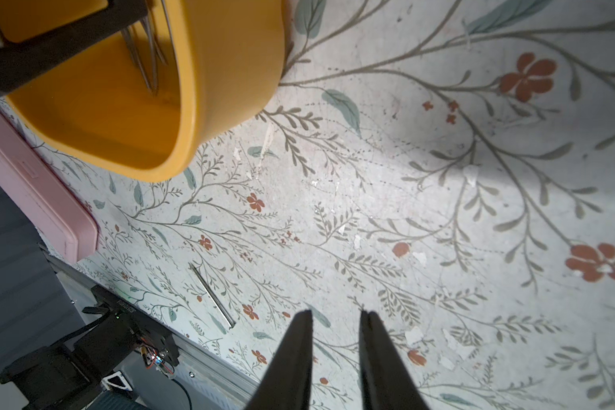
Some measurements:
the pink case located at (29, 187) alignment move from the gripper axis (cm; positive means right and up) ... -36.8, -6.7
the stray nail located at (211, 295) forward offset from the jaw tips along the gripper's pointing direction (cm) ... 12.6
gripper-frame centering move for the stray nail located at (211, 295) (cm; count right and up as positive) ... -13.0, -13.4
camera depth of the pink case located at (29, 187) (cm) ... 31.5
